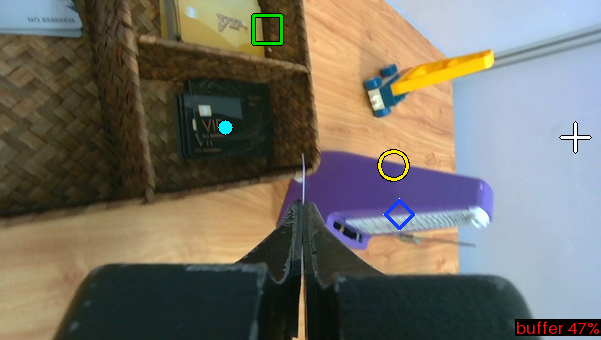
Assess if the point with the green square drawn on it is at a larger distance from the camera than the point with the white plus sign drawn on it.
Nope
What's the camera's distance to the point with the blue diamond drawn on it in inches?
That's 11.0 inches.
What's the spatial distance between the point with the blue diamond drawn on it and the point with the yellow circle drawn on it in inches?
The distance is about 2.0 inches.
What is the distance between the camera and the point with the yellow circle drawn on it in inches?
The depth is 11.8 inches.
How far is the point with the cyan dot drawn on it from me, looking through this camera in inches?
That's 10.9 inches.
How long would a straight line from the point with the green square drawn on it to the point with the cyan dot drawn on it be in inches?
They're about 4.5 inches apart.
